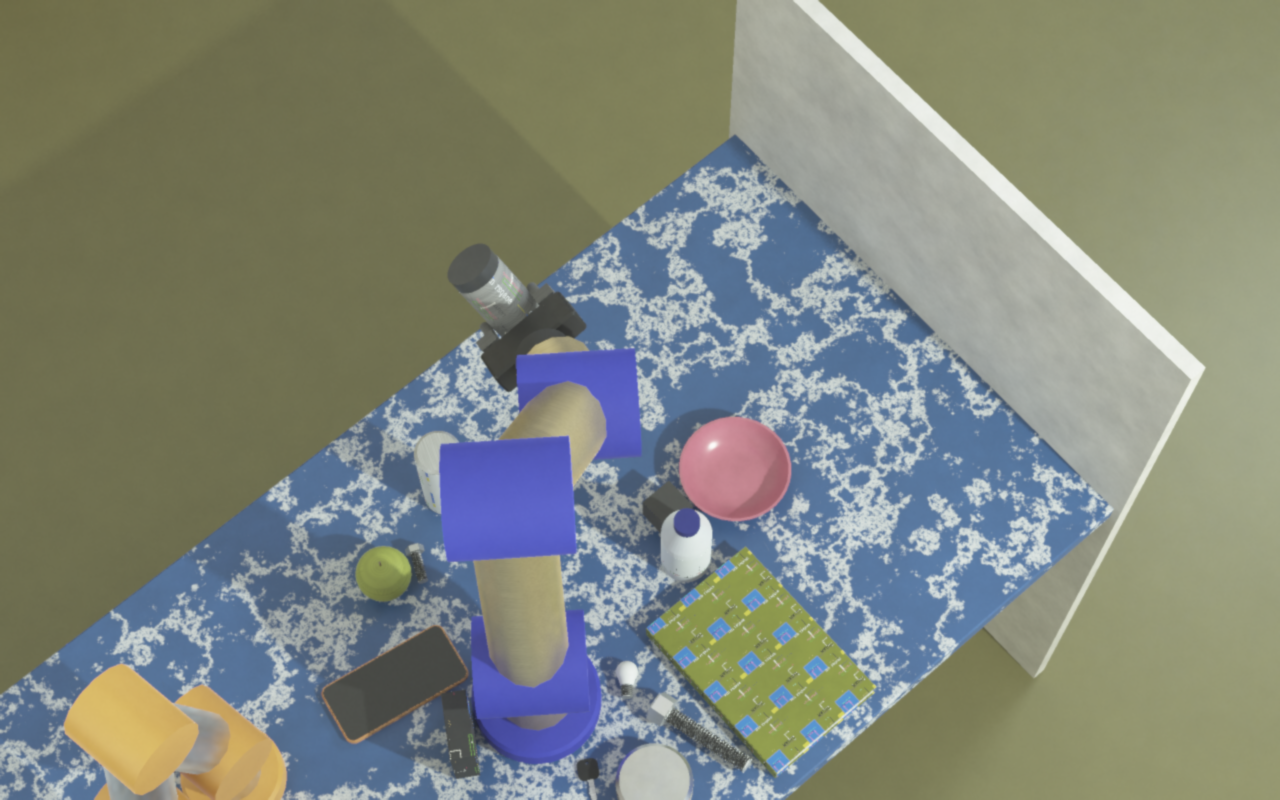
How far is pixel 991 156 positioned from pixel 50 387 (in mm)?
1494

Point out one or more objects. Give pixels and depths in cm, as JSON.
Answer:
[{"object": "bowl", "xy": [735, 468], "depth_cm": 267.4}, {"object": "bottle", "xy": [686, 545], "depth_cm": 253.5}]

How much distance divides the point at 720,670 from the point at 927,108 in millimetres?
661

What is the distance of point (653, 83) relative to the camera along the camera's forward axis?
11.995ft

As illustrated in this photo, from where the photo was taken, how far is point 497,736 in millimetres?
2517

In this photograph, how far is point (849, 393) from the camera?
2.716 metres

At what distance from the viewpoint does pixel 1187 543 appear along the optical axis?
10.958ft

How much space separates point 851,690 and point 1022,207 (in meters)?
0.573

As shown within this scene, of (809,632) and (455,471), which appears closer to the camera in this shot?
(455,471)

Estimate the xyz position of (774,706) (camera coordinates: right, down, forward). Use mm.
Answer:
(149, 340, 2540)

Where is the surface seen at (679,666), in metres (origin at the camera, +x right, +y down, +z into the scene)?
(0.044, 0.298, 2.562)

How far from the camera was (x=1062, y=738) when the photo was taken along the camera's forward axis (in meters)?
3.225

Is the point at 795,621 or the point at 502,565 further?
the point at 795,621

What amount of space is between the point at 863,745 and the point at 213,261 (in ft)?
4.064

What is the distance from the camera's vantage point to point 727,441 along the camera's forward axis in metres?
2.683

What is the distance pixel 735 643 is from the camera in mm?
2569

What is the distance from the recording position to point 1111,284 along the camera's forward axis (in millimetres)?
2342

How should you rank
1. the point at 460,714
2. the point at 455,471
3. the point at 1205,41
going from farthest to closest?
the point at 1205,41, the point at 460,714, the point at 455,471
